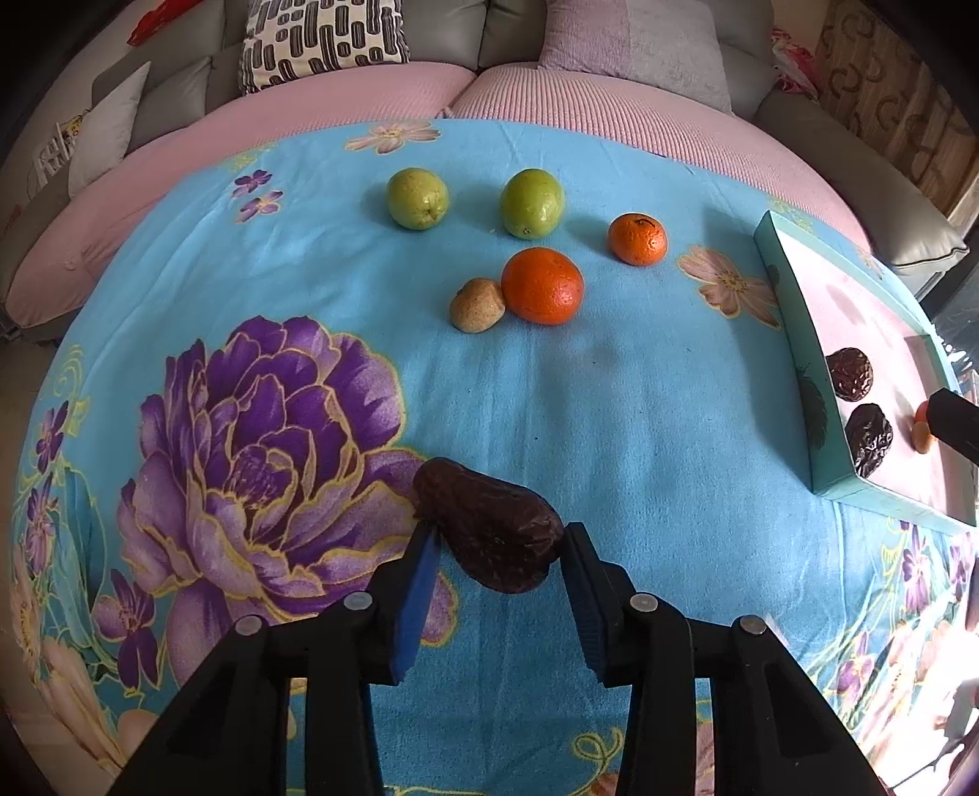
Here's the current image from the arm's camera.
Need the closer of the dark brown wrinkled fruit @ x=501, y=531 and the tan fruit @ x=477, y=305 to the camera. Reply in plain English. Answer: Comparing the dark brown wrinkled fruit @ x=501, y=531 with the tan fruit @ x=477, y=305, the nearer to the camera is the dark brown wrinkled fruit.
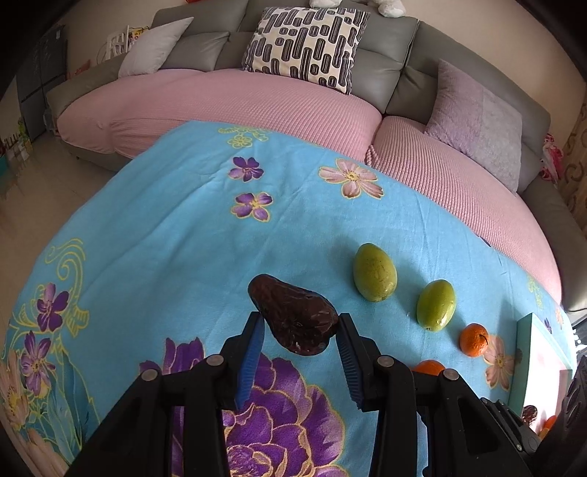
Need the closer of the dark brown wrinkled fruit @ x=302, y=320 and the blue floral blanket @ x=141, y=282 to the camera. Reply in plain English. Answer: Comparing the dark brown wrinkled fruit @ x=302, y=320 with the blue floral blanket @ x=141, y=282, the nearer to the camera is the dark brown wrinkled fruit.
